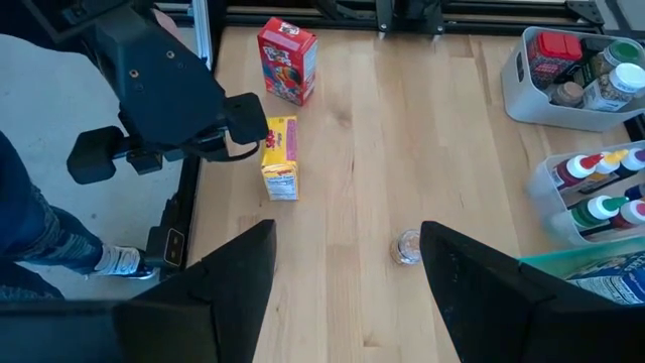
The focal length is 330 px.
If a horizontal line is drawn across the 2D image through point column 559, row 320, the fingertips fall above it.
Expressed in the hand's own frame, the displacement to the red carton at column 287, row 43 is 56mm to the left, 72mm up and 385mm forward.
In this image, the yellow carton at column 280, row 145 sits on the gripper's left.
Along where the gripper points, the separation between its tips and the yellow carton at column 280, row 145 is 273mm.
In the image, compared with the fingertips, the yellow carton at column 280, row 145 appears higher.
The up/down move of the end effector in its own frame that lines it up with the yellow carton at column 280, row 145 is 41mm down.
